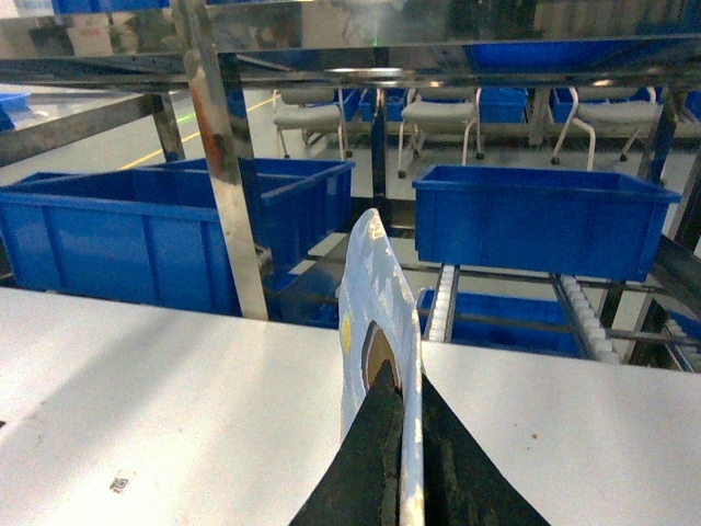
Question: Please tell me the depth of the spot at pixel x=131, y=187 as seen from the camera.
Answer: Approximately 1025mm.

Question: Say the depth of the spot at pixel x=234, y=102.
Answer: 441mm or so.

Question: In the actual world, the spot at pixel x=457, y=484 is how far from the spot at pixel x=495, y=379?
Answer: My estimate is 423mm.

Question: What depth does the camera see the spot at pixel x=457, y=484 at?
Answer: It's roughly 65mm from the lens.

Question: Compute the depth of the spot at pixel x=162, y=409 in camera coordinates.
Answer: Close to 449mm.

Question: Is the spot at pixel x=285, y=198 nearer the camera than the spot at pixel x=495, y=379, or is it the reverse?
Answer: Looks like the spot at pixel x=495, y=379.

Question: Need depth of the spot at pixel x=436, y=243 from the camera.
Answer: The camera is 916mm from the spot at pixel x=436, y=243.

